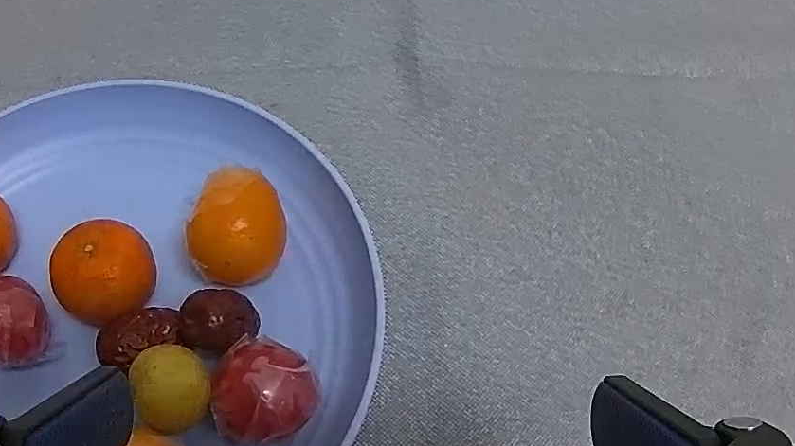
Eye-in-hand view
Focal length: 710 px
> Taking the small red fruit at <265, 395> as the fixed target, in which direction, right or left, must the blue plate at <129, 151> travel within the frame?
right
> Hey, quick question: would the small red fruit at <265, 395> be too wide for the gripper if the fingers open to 80 mm? (Y/N)
N
> With the blue plate at <129, 151> as the reference, is the small red fruit at <265, 395> down or up on screen?
down
